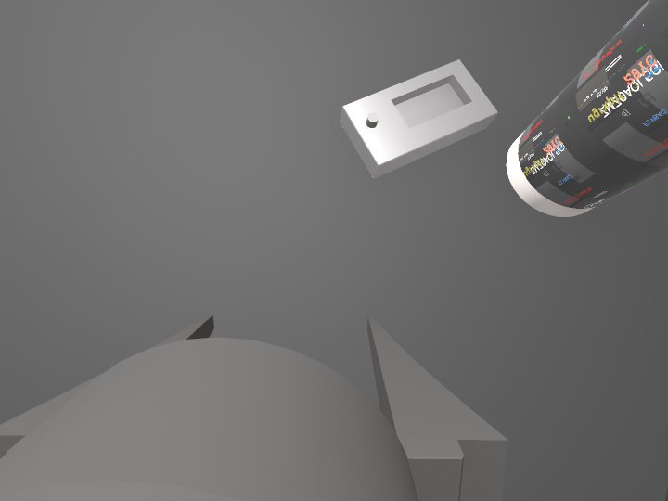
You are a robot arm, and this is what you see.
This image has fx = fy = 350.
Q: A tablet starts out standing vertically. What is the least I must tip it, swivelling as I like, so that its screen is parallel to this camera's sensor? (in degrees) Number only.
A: 73
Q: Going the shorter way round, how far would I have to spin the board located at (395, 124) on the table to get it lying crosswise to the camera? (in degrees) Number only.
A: 27
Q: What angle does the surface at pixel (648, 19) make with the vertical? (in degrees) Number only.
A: 0
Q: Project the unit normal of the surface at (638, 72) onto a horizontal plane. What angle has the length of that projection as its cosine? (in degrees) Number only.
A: 0
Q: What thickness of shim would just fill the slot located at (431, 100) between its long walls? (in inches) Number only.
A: 1
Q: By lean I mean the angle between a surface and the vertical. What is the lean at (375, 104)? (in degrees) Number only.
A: 90
